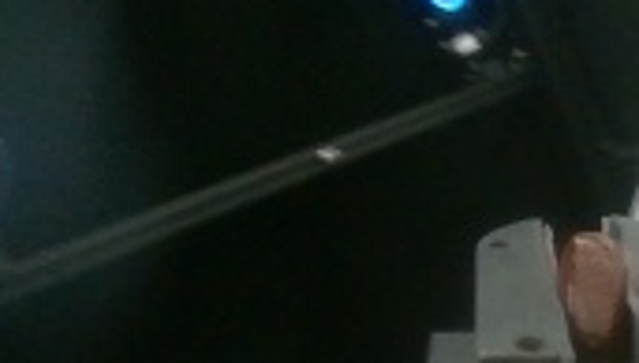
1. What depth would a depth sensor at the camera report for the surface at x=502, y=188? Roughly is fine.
Around 1.5 m
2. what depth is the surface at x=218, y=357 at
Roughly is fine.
Around 1.3 m
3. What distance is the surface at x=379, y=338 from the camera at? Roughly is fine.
Around 1.4 m
